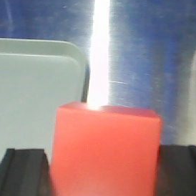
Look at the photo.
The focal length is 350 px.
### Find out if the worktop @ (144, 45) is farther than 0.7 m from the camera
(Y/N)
N

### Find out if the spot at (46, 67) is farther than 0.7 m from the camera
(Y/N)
N

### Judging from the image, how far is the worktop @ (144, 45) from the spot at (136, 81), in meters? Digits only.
0.052

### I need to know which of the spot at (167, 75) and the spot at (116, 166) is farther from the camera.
spot at (167, 75)

